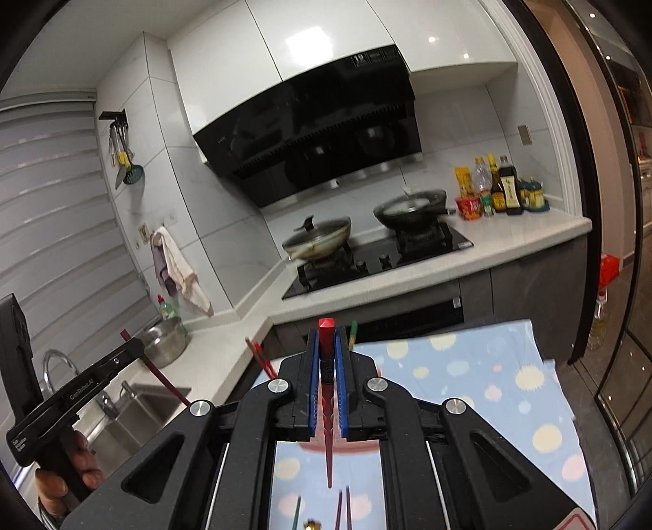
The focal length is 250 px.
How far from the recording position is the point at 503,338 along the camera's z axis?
44.1 centimetres

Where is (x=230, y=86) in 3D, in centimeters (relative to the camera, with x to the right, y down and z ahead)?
(-40.0, -77.7, 77.5)

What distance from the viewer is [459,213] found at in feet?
3.851

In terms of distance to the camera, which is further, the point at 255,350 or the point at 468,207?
the point at 468,207

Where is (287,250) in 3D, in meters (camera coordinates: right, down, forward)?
(-0.169, -0.100, 1.058)

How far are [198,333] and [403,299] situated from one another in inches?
33.35

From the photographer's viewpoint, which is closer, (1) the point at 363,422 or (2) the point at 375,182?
(1) the point at 363,422

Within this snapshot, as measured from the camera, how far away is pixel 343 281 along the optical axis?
0.938 meters

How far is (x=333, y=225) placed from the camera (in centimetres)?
105.0

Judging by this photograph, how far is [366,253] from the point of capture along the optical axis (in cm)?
114.0

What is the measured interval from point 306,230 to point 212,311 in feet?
1.735

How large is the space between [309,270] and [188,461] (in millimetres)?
1094

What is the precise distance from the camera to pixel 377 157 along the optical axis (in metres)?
1.089

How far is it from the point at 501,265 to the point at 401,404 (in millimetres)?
843

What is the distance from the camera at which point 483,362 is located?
0.422 metres

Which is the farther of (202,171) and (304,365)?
(202,171)

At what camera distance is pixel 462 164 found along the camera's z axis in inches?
43.15

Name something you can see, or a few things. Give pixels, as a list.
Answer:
- red chopstick (327, 428)
